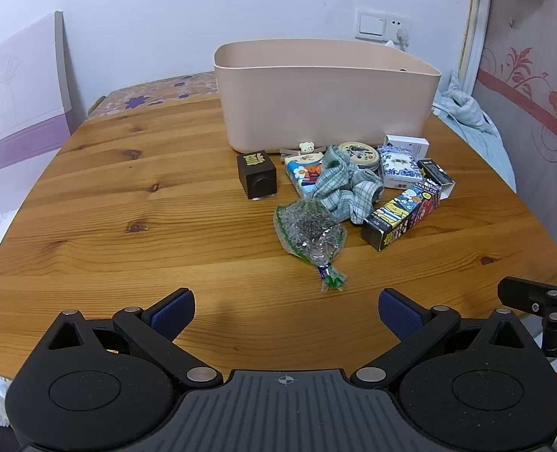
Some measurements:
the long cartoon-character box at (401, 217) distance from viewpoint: 24.7 cm.
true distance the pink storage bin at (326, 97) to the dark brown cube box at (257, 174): 11.8 cm.
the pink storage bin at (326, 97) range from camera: 29.4 cm.
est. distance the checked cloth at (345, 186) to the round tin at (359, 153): 8.1 cm.
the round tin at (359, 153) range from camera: 32.5 cm.
